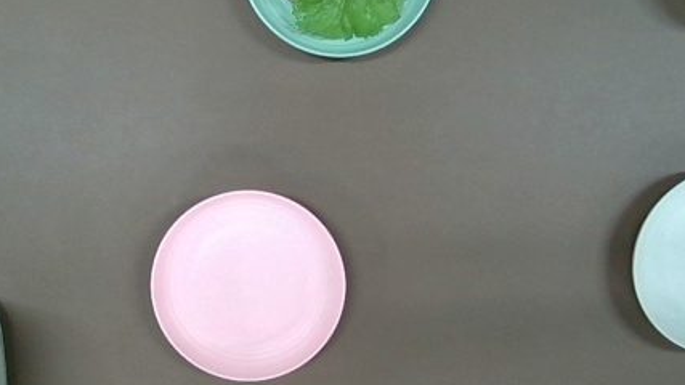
the pink plate est. width:
202 millimetres.
camera range to the pink plate:
661 millimetres.
